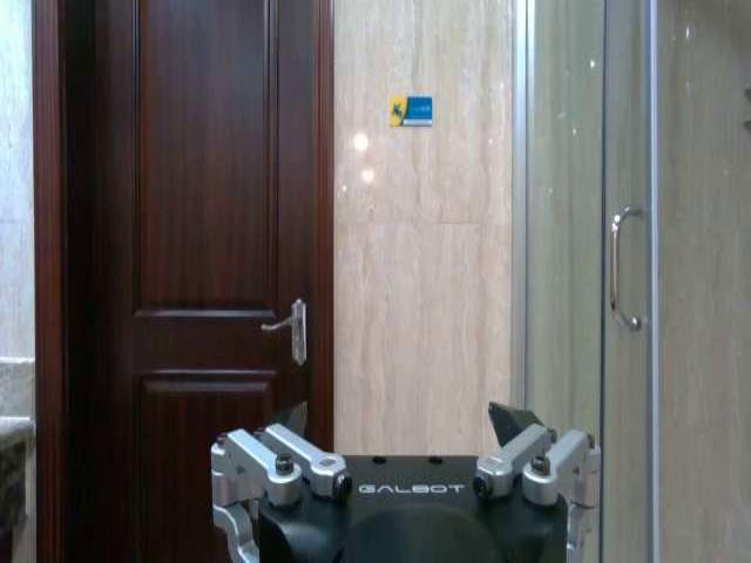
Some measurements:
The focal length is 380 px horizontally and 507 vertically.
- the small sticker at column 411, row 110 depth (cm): 108
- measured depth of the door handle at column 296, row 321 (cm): 115
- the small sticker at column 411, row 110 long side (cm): 12
